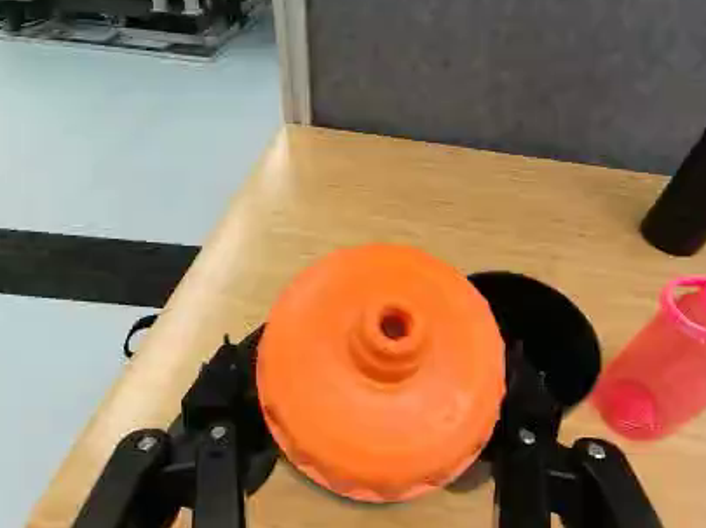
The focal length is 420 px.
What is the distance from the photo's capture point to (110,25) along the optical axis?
108.44 inches

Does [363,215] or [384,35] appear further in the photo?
[384,35]

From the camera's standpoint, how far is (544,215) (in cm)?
54.4

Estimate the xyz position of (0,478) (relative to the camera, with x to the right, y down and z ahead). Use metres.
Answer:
(-0.798, 0.487, 0.975)

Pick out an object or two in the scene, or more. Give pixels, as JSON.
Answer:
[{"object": "orange cap", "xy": [384, 370]}]

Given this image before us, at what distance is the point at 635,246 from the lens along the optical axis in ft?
1.658

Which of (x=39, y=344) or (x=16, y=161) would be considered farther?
(x=16, y=161)

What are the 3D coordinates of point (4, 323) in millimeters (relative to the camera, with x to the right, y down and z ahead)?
(-1008, 171, 1248)

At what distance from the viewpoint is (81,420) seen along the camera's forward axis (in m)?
1.061

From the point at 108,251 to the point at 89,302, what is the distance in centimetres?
20.5

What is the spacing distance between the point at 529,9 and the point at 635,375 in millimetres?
467

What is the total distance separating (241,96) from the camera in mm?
2204

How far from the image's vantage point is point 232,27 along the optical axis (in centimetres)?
272.7

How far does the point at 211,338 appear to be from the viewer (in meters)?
0.408

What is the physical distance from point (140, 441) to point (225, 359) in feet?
0.110

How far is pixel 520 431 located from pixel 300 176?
517mm

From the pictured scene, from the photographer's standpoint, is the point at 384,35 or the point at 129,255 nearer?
the point at 384,35

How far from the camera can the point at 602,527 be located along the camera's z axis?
0.105 metres
